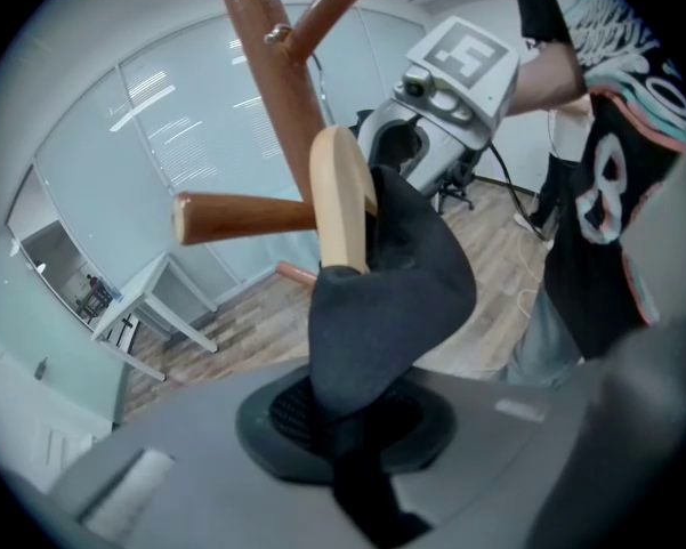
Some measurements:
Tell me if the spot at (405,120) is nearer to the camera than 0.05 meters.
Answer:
no
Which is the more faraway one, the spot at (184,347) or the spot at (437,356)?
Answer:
the spot at (184,347)
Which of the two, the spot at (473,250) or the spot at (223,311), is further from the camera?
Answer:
the spot at (223,311)
